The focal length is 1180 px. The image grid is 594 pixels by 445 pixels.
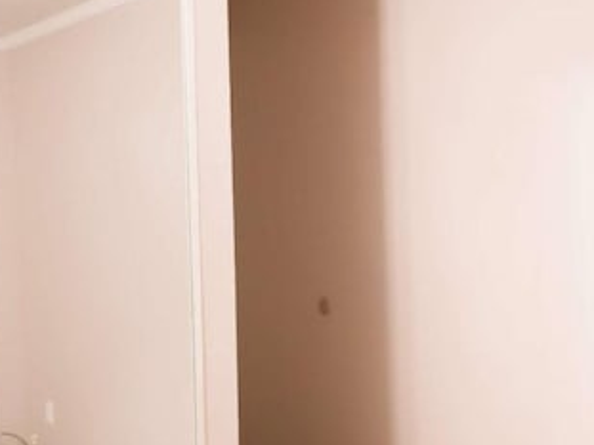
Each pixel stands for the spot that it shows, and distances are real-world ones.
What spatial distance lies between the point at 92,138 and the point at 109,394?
694 mm

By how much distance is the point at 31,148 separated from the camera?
10.0 feet

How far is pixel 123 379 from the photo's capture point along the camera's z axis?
10.5 ft

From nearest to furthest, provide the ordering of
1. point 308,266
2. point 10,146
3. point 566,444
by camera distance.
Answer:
point 10,146, point 566,444, point 308,266

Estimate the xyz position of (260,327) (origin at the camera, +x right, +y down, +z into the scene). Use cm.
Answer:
(-15, 43, 478)

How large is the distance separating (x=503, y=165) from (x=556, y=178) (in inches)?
8.7

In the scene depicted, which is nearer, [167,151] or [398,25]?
[167,151]

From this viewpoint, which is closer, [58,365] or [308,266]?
[58,365]

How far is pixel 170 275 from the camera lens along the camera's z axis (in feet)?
10.7

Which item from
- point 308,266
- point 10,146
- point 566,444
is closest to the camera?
point 10,146

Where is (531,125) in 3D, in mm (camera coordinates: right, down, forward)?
(729, -301, 3694)

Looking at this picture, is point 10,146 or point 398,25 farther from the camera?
point 398,25

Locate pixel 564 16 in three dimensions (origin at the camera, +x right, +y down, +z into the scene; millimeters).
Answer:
(804, -620, 3599)

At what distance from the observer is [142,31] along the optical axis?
10.8 feet

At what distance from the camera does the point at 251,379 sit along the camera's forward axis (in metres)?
4.84

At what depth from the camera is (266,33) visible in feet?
15.5

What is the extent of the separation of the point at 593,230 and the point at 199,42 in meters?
1.27

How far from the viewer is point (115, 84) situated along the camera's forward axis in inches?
128

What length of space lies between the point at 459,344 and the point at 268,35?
155 centimetres

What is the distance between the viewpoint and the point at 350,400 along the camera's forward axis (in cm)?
435

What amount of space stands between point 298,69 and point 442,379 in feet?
4.45

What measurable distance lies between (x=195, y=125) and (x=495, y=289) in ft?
3.80

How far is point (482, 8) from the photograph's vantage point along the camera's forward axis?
152 inches
